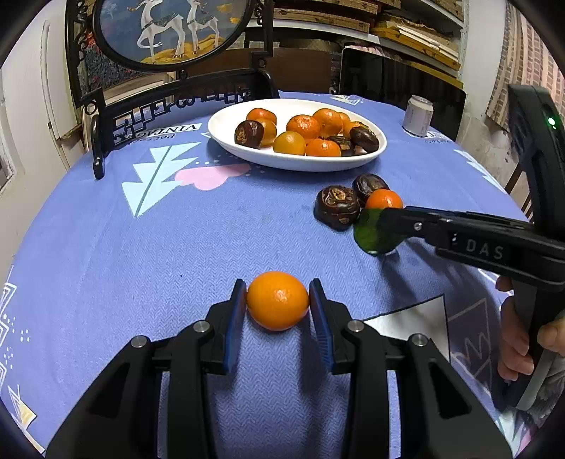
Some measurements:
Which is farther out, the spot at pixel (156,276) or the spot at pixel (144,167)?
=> the spot at pixel (144,167)
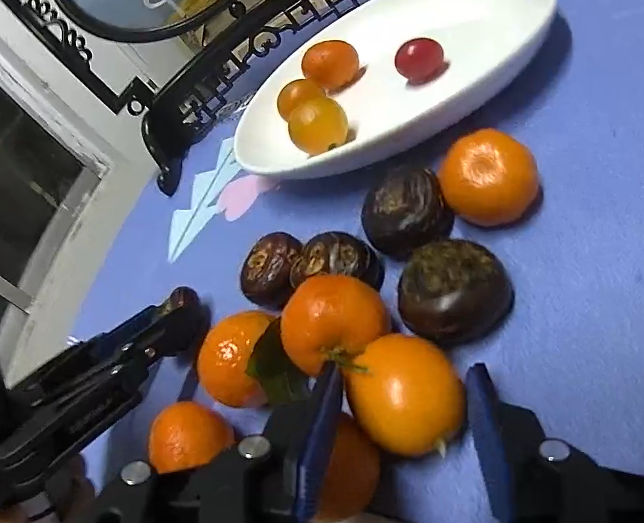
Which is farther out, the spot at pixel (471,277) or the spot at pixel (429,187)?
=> the spot at pixel (429,187)
